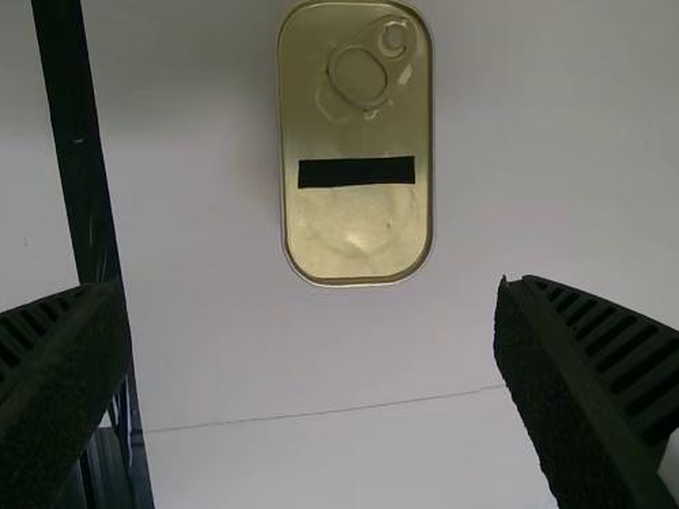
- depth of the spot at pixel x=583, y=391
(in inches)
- 3.0 in
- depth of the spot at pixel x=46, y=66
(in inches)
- 8.5 in
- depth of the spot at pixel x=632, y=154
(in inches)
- 10.2 in
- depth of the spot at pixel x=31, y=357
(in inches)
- 3.4 in
